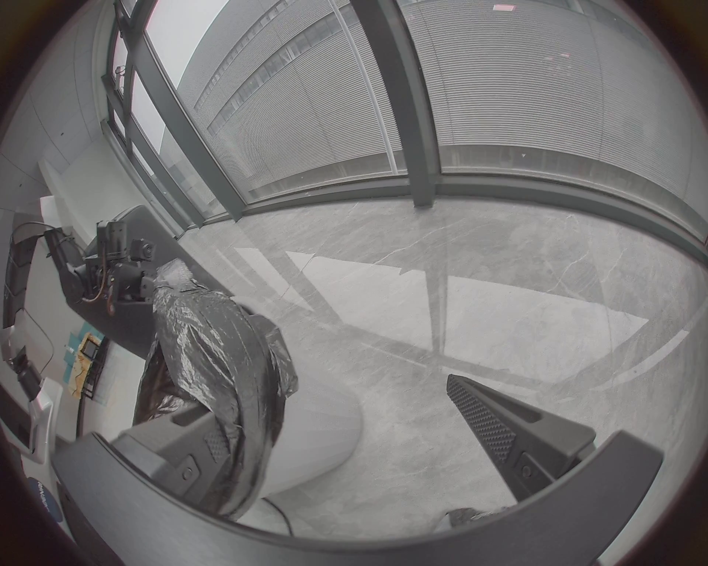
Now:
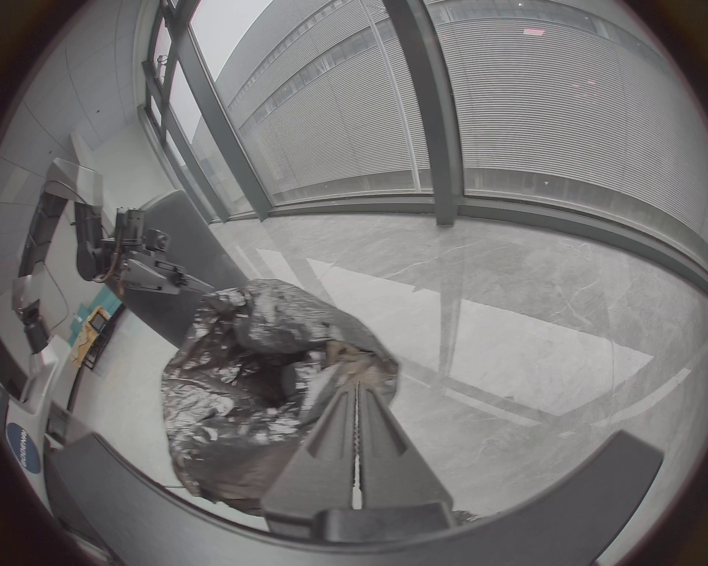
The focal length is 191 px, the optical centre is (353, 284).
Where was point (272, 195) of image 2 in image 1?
[246, 192]
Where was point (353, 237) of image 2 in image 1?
[330, 229]
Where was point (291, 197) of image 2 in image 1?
[266, 192]
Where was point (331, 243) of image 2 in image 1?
[308, 236]
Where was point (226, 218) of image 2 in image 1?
[202, 222]
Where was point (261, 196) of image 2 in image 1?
[234, 196]
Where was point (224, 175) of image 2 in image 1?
[194, 178]
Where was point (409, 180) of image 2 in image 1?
[385, 163]
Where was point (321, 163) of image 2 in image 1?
[291, 155]
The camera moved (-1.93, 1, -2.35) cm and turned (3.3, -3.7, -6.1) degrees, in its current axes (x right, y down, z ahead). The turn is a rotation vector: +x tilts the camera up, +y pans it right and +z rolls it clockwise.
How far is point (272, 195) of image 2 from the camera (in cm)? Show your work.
Match in image 1: (246, 192)
Lens distortion: too large to triangulate
Depth by eye ≈ 139.4 cm
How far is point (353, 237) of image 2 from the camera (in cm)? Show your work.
Match in image 1: (330, 229)
Lens distortion: small
Corrected for the turn = (330, 229) rotated by (-3.3, 3.7, 6.1) degrees = (348, 240)
Shift in x = 348 - 353 = -5 px, too small to triangulate
Depth by eye ≈ 75.2 cm
